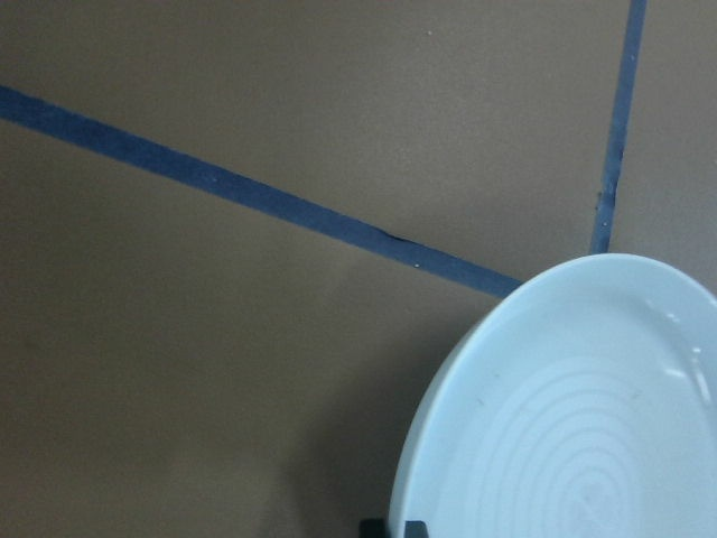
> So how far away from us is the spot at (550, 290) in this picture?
182 mm
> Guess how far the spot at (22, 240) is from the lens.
154 mm
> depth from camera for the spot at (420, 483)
168 mm
